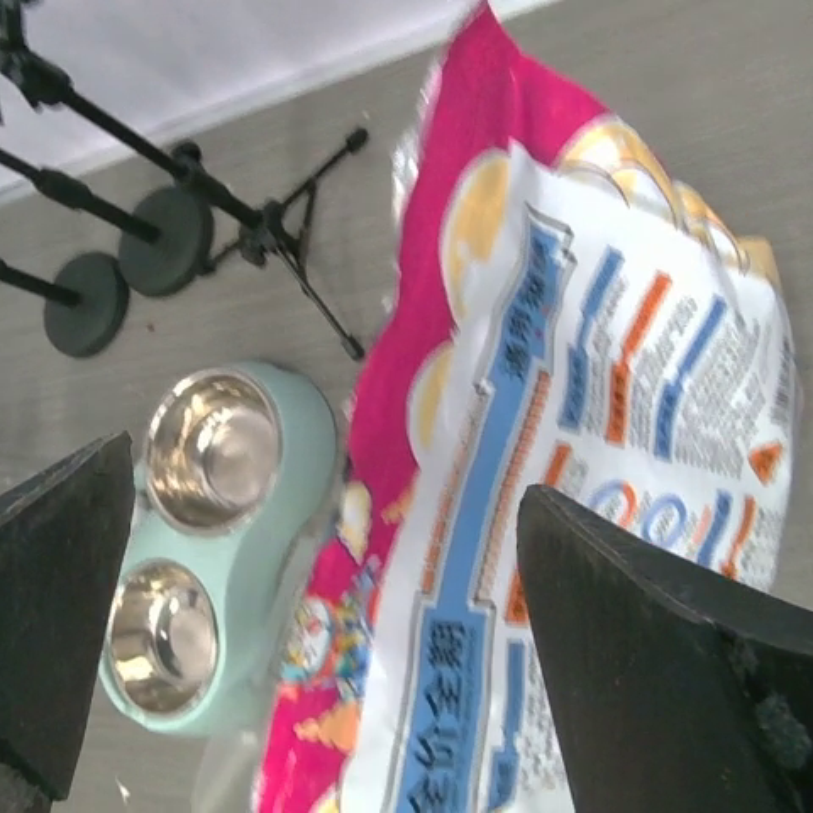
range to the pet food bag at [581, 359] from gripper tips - 15.4 cm.
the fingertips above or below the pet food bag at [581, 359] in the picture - Below.
